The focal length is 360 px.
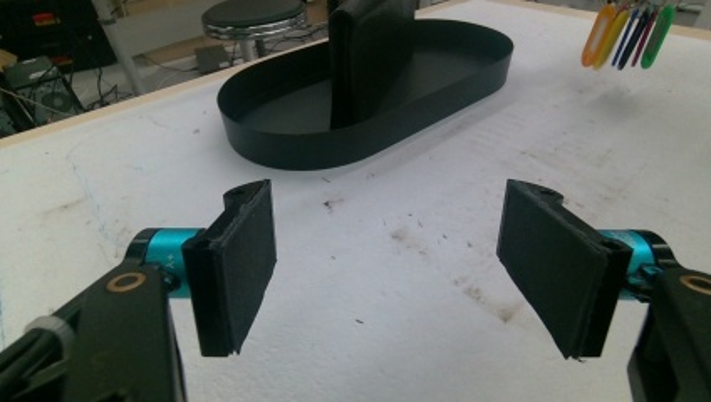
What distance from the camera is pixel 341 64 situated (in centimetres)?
24.0

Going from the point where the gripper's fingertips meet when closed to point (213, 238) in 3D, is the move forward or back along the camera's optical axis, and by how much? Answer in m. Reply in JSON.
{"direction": "back", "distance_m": 0.038}

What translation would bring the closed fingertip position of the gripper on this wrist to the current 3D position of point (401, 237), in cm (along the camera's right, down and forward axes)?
(1.6, 1.5, 9.3)

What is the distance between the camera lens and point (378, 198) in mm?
231

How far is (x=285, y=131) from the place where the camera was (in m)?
0.301

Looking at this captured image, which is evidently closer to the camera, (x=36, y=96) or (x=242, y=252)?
(x=242, y=252)

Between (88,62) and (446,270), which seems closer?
(446,270)

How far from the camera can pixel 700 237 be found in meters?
0.195

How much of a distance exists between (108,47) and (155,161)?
7.706 feet

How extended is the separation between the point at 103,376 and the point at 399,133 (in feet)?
0.812

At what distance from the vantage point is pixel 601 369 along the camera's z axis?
0.476ft

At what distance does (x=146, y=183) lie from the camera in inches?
10.09

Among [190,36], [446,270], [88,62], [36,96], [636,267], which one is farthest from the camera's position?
[88,62]

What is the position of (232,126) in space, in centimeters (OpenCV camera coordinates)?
(-8.7, -5.2, 26.0)

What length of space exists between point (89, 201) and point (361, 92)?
0.203m

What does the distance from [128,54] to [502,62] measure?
5.393 feet

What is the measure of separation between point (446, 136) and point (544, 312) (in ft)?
0.699

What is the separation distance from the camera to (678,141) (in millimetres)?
264

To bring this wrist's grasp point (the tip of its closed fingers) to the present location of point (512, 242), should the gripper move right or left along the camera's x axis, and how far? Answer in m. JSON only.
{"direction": "right", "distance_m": 0.035}

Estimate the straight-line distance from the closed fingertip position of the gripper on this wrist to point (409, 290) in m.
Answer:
0.078

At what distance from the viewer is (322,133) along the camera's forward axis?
0.239 meters

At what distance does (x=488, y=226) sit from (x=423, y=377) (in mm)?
97

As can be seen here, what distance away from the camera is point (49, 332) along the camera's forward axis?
61 mm

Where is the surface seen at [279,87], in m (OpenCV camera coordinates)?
(-0.073, -0.110, 0.356)

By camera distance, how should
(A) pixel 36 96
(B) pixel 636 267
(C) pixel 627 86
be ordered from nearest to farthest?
(B) pixel 636 267
(C) pixel 627 86
(A) pixel 36 96

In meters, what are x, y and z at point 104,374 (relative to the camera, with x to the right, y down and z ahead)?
(-0.033, 0.023, 0.047)
